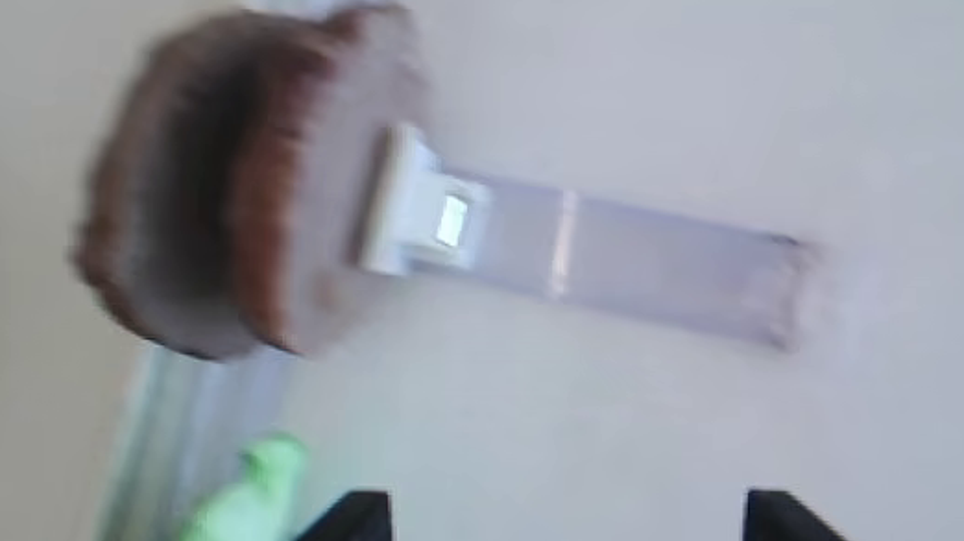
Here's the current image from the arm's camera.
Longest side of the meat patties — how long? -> 85 mm
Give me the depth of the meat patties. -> 190 mm
